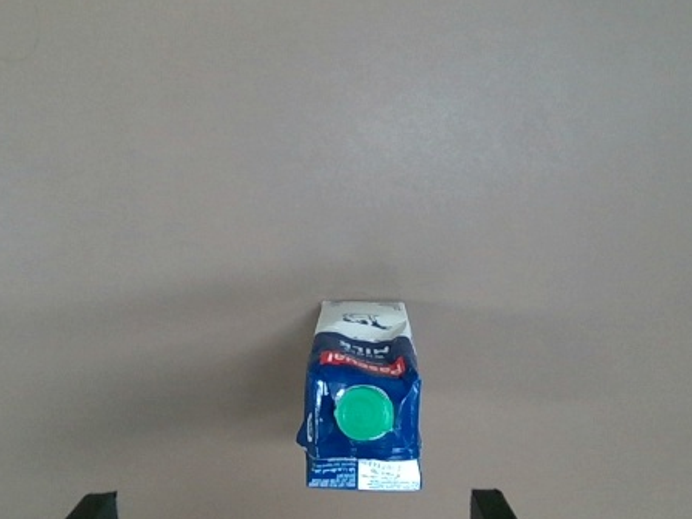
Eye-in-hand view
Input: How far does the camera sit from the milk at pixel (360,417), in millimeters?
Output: Depth: 343 mm.
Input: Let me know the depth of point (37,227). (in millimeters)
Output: Maybe 541 mm.
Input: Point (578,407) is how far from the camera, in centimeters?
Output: Estimated at 55.4 cm.
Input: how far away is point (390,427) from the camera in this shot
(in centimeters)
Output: Roughly 34.1 cm from the viewpoint.
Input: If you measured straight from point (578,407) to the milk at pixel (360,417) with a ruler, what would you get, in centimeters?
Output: About 30.0 cm.
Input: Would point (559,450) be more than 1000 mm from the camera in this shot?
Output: No
